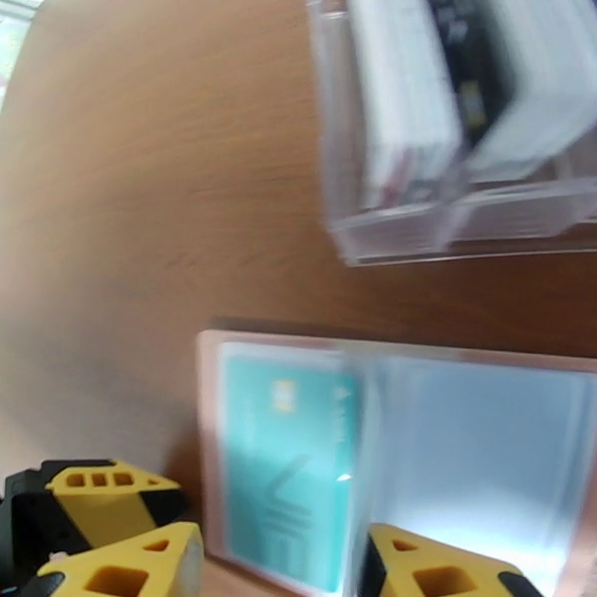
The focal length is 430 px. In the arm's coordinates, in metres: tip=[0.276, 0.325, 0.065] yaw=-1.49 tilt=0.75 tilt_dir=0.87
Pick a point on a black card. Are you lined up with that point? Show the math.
Black card: pixel (481, 78)
Going straight down, the gripper lands at: (385, 469)
Offset right in the image ~ 0.045 m
Offset up in the image ~ 0.094 m
Image right, in the arm's axes = (cos(yaw), sin(yaw)) = (cos(-1.49), sin(-1.49)) = (0.081, -0.997)
Image up, in the arm's axes = (-sin(yaw), cos(yaw)) = (0.997, 0.081)
Move = offset right * image right + offset up * image up = 0.045 * (0.081, -0.997) + 0.094 * (0.997, 0.081) = (0.097, -0.037) m
Goal = tip + move = (0.276, 0.325) + (0.097, -0.037) = (0.373, 0.288) m
Length of the move = sqrt(0.097**2 + (-0.037)**2) = 0.104 m
Lined up (within 0.02 m)? 0.104 >= 0.02, so no
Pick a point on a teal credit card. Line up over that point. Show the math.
Teal credit card: pixel (288, 413)
Going straight down, the gripper lands at: (385, 469)
Offset right in the image ~ -0.038 m
Offset up in the image ~ 0.016 m
Image right, in the arm's axes = (cos(yaw), sin(yaw)) = (cos(-1.49), sin(-1.49)) = (0.081, -0.997)
Image up, in the arm's axes = (-sin(yaw), cos(yaw)) = (0.997, 0.081)
Move = offset right * image right + offset up * image up = -0.038 * (0.081, -0.997) + 0.016 * (0.997, 0.081) = (0.013, 0.039) m
Goal = tip + move = (0.276, 0.325) + (0.013, 0.039) = (0.289, 0.364) m
Length of the move = sqrt(0.013**2 + 0.039**2) = 0.041 m
Already lined up (within 0.02 m)? 0.041 >= 0.02, so no
